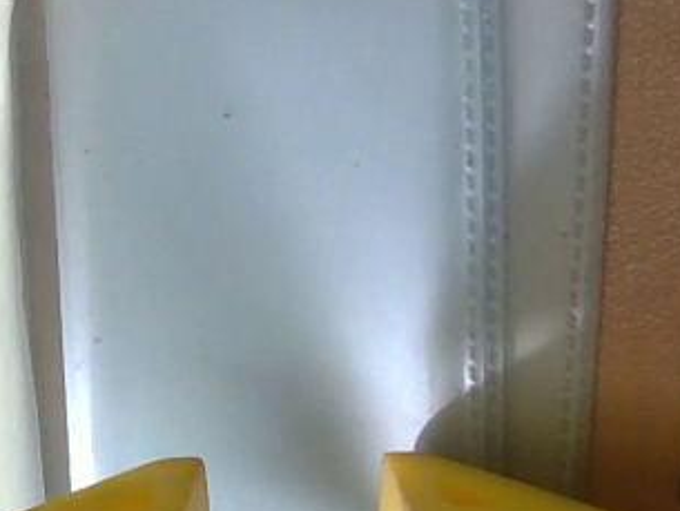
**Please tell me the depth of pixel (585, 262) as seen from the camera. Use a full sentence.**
Pixel (585, 262) is at a depth of 3.2 inches.

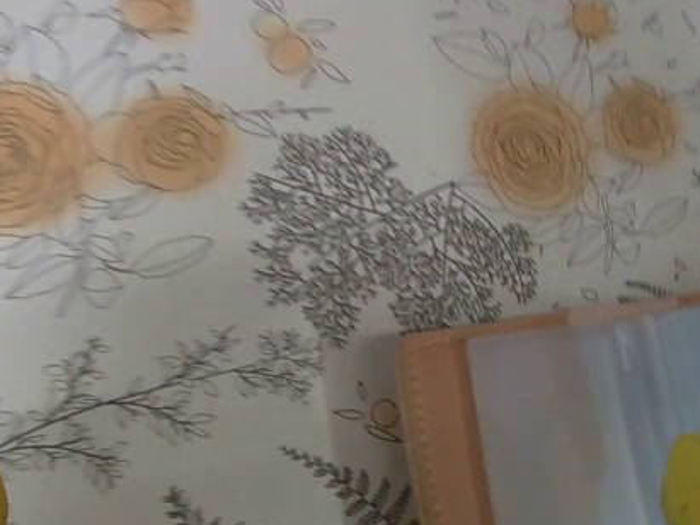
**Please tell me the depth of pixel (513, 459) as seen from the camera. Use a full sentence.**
Pixel (513, 459) is at a depth of 7.2 inches.

